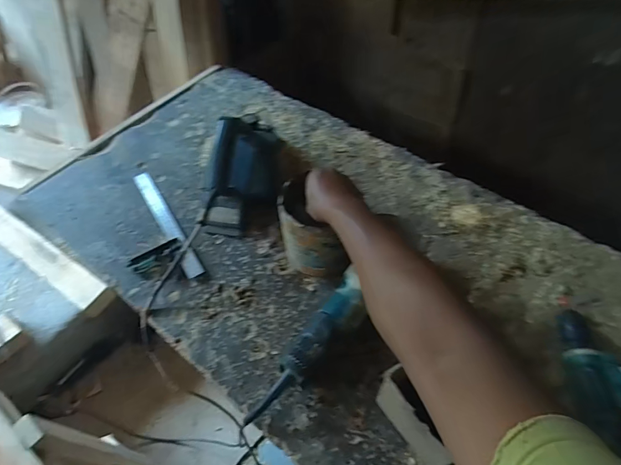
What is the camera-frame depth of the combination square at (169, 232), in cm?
74.1
